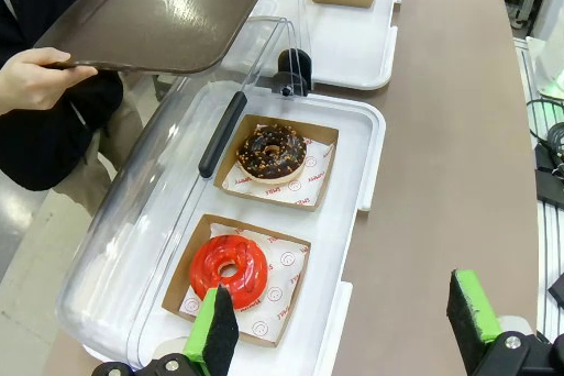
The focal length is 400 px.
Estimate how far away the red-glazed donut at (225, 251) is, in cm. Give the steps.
Real size ≈ 9.1 cm
Edge pixels: (192, 260), (267, 280)
Size in the image = √((267 - 192)² + (280 - 260)²) = 78 px
Distance from the camera = focal length · real size / size in the image = 400 · 9.1 / 78 = 46.7 cm
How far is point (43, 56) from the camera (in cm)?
39.9
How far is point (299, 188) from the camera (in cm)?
53.4
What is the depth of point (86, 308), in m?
0.430
